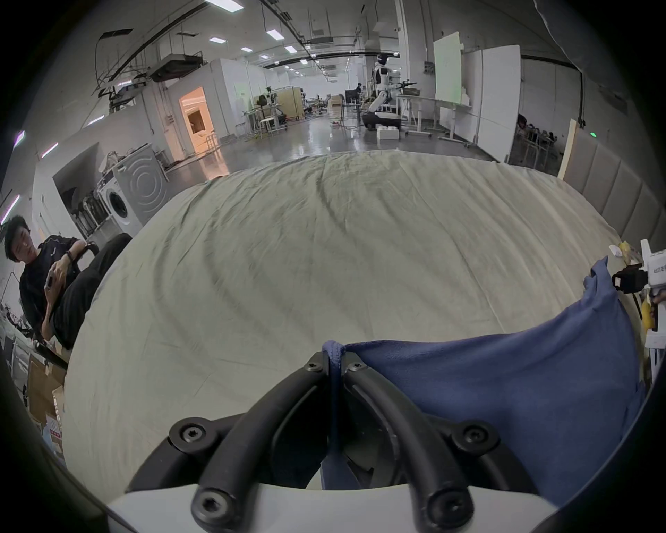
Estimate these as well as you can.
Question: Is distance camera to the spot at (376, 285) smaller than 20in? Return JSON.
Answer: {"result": true}

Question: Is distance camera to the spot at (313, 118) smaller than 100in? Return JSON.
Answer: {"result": false}

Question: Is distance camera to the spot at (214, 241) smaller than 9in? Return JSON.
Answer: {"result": false}

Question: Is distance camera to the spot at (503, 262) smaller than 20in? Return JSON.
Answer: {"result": true}

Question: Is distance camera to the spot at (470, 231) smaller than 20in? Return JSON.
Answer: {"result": true}

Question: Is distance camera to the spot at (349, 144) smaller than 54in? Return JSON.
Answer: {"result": false}

